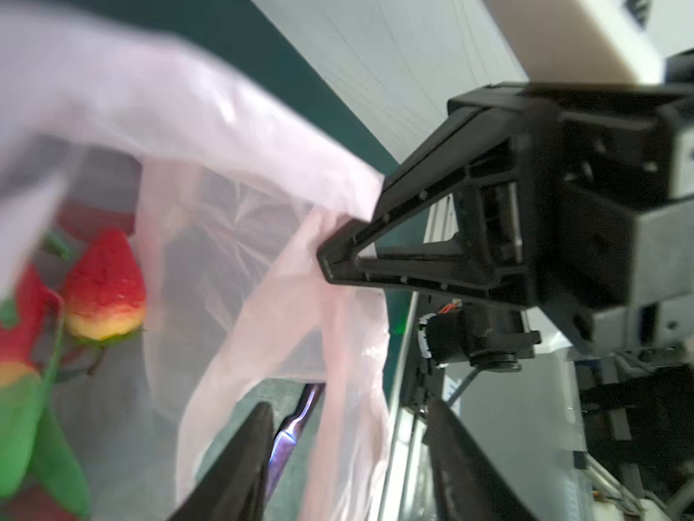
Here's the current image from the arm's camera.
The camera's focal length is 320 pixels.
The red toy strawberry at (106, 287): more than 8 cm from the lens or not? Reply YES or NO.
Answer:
YES
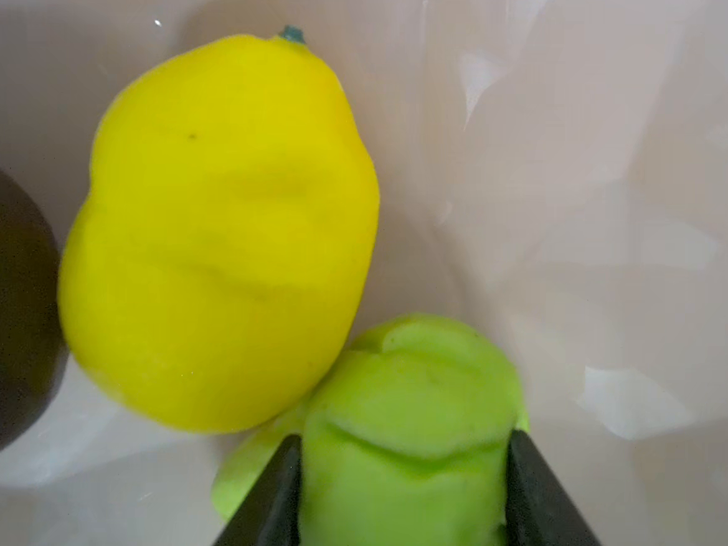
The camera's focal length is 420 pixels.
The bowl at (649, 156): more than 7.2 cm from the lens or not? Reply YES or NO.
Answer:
YES
